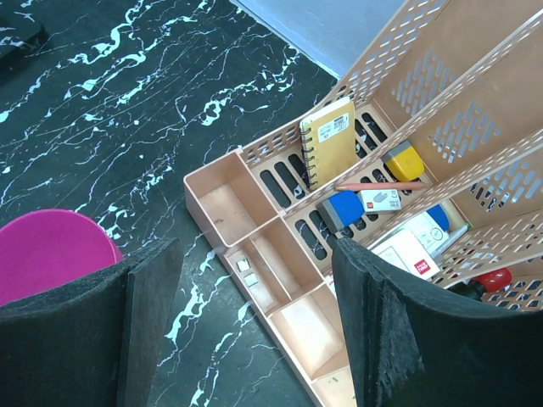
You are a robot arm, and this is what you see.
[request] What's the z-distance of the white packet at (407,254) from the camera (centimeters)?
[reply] 34.5 cm.
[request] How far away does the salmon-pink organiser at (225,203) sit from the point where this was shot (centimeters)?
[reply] 41.6 cm.
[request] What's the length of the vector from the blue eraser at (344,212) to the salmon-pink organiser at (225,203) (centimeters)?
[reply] 15.0 cm.
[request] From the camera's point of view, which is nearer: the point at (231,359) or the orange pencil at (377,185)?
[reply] The point at (231,359).
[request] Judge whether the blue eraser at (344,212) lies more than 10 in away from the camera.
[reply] Yes.
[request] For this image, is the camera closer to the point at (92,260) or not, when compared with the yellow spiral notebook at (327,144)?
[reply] Yes.
